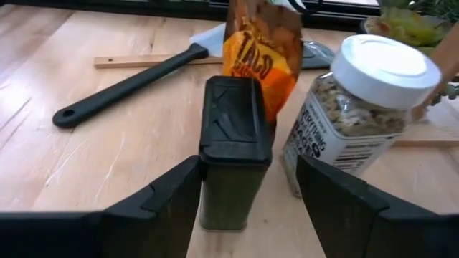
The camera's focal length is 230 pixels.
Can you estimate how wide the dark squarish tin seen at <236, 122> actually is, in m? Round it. around 0.03 meters
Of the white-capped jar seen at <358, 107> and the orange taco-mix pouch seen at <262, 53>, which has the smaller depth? the white-capped jar
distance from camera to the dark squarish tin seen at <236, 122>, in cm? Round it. around 11 centimeters
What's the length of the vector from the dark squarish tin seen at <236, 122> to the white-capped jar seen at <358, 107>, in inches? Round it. around 2 inches
